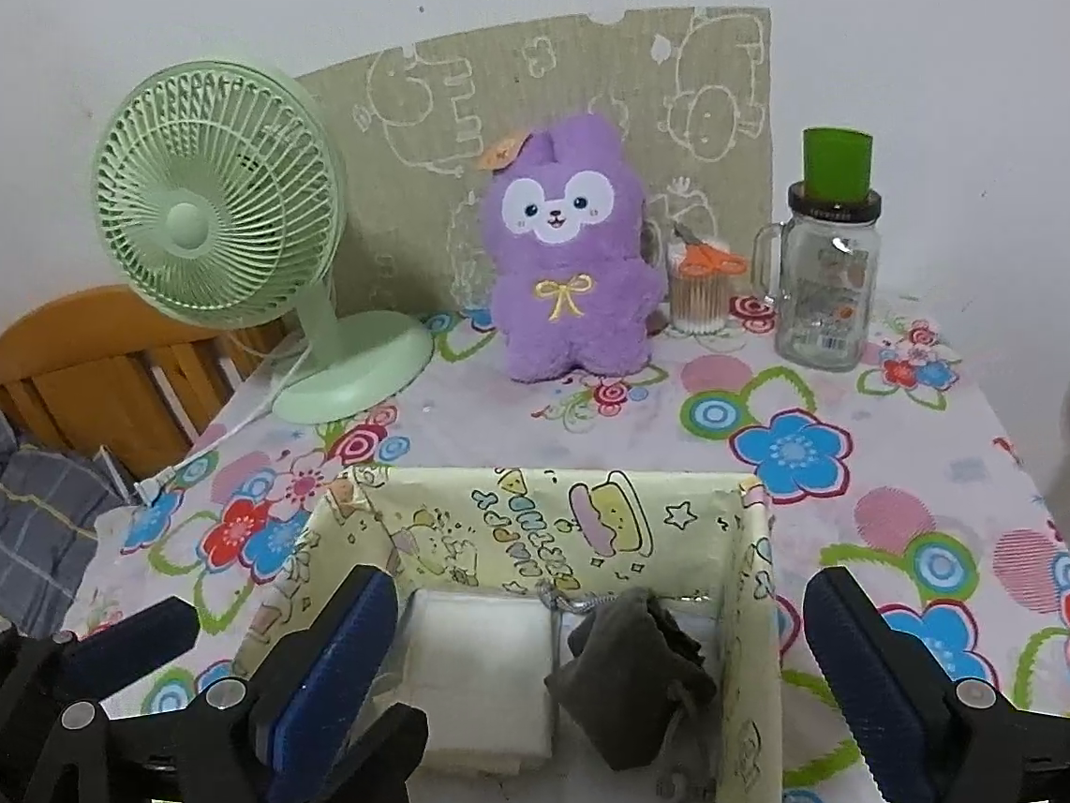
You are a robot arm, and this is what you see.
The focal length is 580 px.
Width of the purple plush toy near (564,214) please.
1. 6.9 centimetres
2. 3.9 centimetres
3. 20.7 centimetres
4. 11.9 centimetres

4.

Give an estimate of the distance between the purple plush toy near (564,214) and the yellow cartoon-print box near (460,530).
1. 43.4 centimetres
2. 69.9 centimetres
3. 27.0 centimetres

3.

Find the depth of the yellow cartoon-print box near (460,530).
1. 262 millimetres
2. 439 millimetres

1.

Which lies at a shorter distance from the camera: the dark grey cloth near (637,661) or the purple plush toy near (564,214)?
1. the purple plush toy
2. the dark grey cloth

2.

